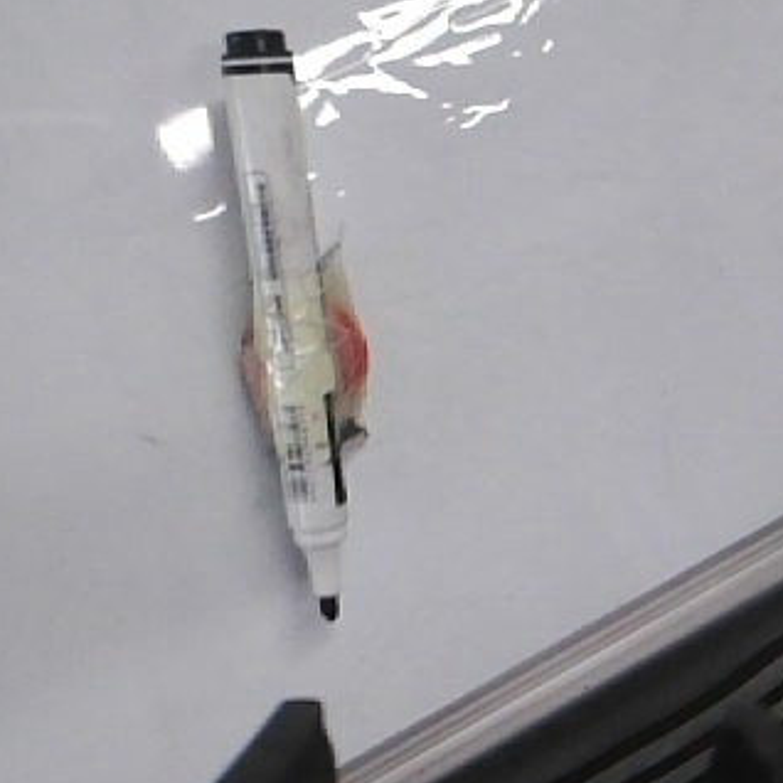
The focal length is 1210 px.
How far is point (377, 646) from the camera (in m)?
0.32
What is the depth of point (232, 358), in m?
0.29
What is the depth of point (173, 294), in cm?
28.3
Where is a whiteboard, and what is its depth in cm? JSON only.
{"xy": [661, 210], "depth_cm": 32.1}
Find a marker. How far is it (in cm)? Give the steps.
Pixel: (257, 62)
Edges: (250, 30), (333, 620)
Apparent size = √((333 - 250)² + (620 - 30)²) = 596 px
True size ≈ 13.8 cm
Depth = focal length · true size / apparent size = 1210 · 13.8 / 596 = 28.0 cm
